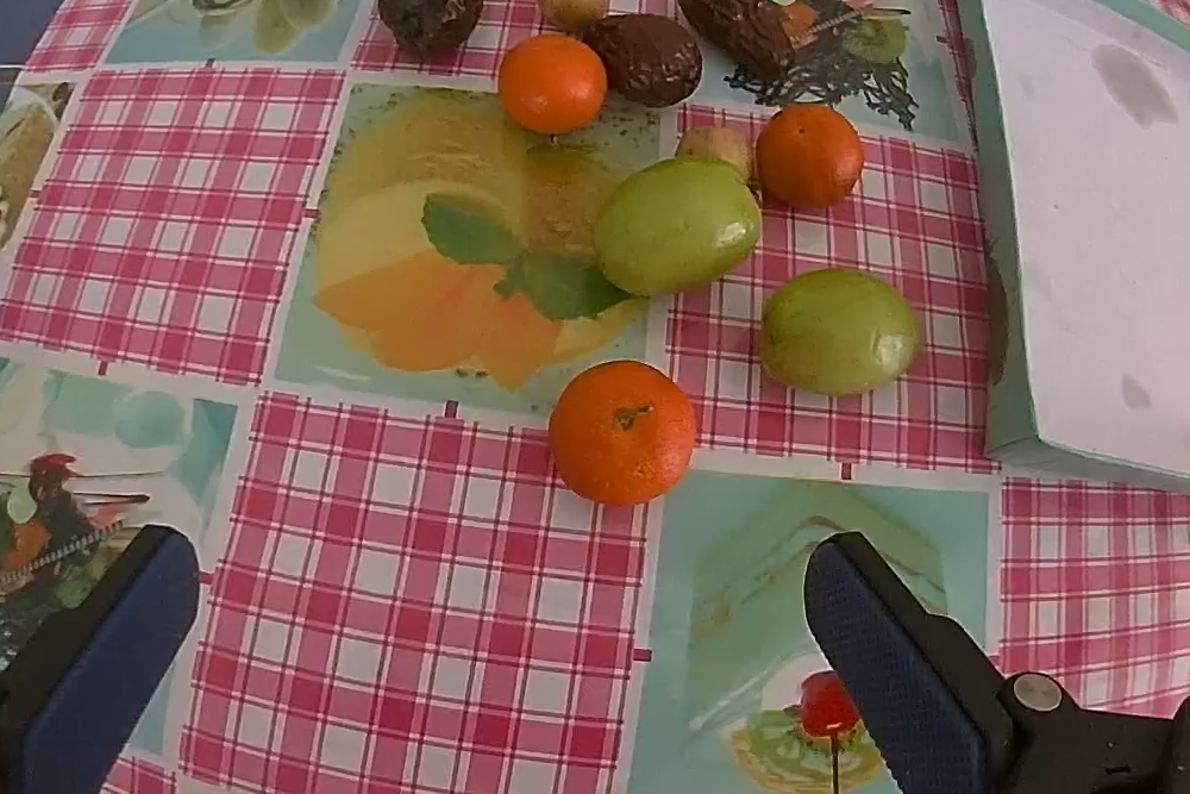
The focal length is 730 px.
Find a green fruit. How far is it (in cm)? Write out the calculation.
Position in the image: (677, 224)
Endpoints: (599, 263), (747, 189)
Apparent span = sqrt((747 - 599)^2 + (263 - 189)^2) = 165 px
Physical span: about 4.8 cm
Depth = focal length * physical span / apparent span = 730 * 4.8 / 165 = 21.2 cm
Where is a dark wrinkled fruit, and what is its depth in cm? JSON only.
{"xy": [433, 4], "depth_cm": 23.8}
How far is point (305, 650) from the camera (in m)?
0.186
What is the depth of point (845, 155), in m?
0.210
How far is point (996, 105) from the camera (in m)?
0.210
